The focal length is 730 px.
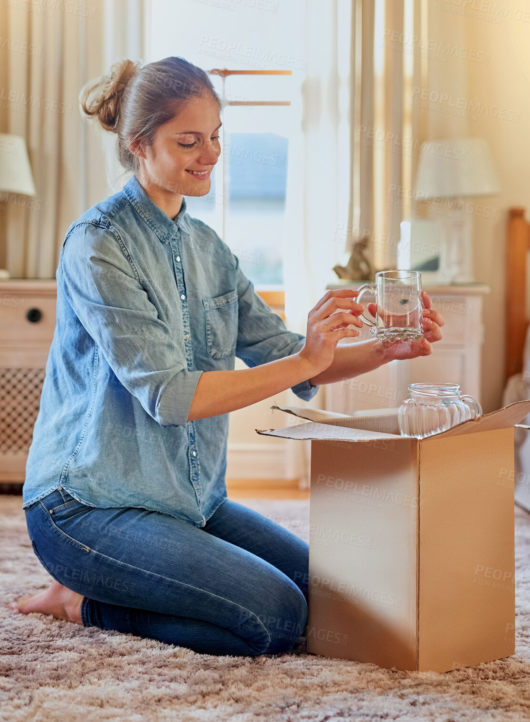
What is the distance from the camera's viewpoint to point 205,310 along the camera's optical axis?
4.63 feet

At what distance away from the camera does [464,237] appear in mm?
2772

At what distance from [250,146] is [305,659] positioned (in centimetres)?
223

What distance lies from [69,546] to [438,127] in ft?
7.34

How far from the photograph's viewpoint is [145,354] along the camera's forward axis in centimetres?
116

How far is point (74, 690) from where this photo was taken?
1092mm

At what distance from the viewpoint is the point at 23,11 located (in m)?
2.76

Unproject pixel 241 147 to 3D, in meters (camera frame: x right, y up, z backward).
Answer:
(-0.10, 0.87, -2.95)

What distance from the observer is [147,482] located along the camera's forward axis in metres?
1.26

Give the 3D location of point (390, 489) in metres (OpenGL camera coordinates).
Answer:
(0.19, -0.19, -1.08)

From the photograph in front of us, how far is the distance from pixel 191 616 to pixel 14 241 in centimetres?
202

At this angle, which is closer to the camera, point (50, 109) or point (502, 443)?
point (502, 443)

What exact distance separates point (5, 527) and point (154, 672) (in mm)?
1171

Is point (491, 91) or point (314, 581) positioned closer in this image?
point (314, 581)

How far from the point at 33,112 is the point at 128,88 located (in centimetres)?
163

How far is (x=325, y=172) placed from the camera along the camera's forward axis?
275 centimetres

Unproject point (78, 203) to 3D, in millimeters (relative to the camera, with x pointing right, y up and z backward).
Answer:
(-715, 606, -2786)

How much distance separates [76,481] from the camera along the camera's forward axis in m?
1.25

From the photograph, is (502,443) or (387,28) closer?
(502,443)

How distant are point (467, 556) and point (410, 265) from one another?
1.87 m

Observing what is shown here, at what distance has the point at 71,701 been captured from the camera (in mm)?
1054
